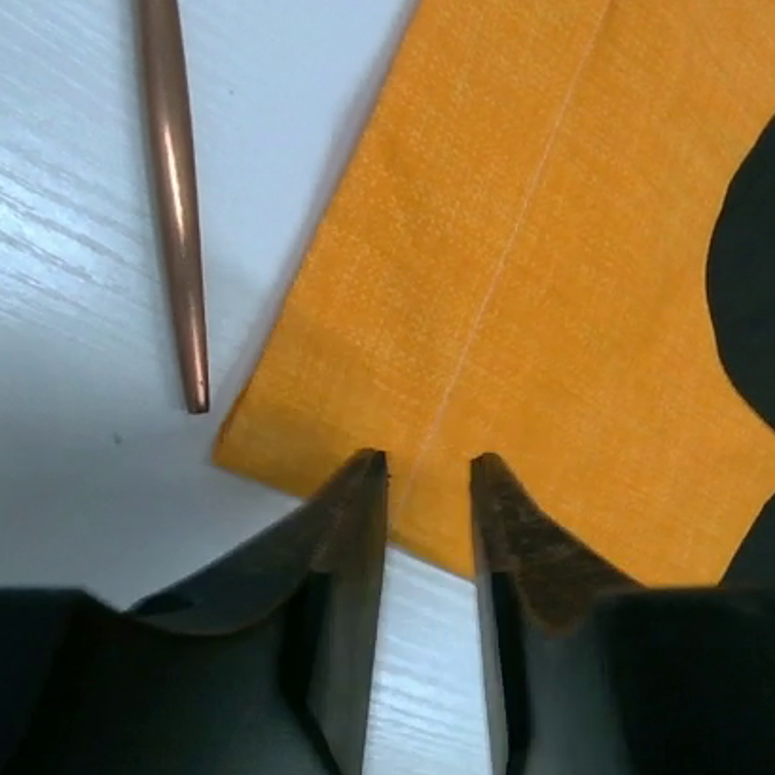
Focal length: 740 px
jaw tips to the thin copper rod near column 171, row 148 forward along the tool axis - 4.9 cm.
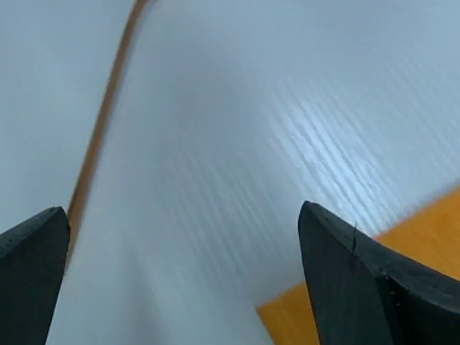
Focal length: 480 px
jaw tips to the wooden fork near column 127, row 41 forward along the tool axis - 11.8 cm.
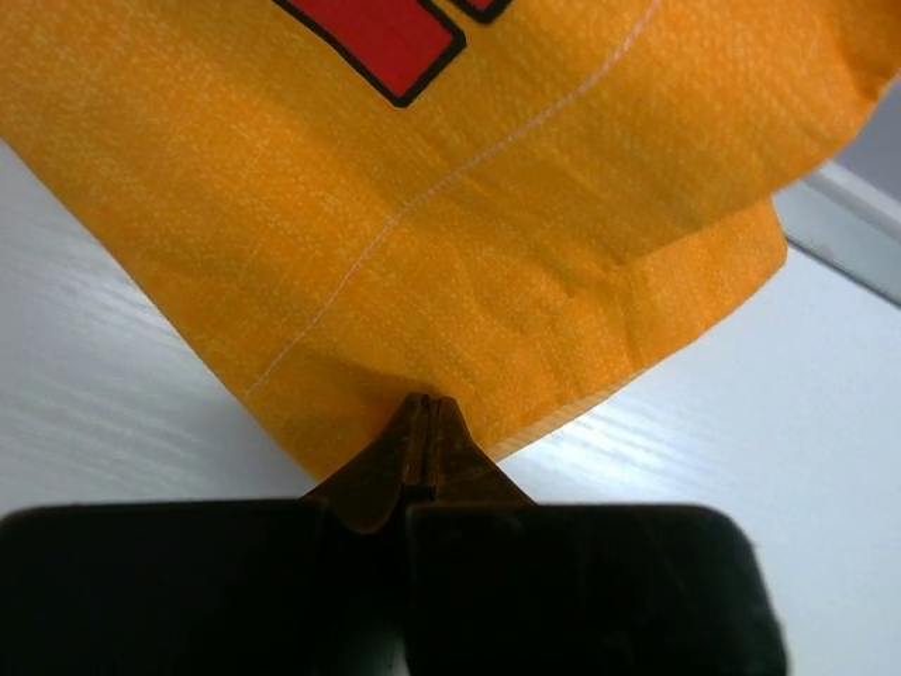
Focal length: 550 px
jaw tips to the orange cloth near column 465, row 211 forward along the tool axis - 2.7 cm.
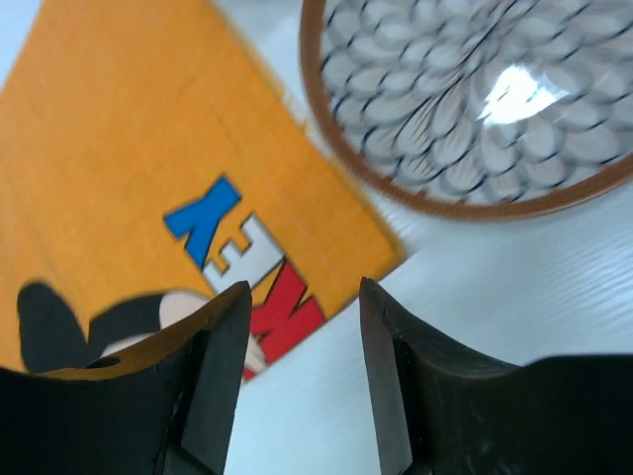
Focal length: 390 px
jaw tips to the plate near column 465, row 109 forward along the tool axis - 11.7 cm.
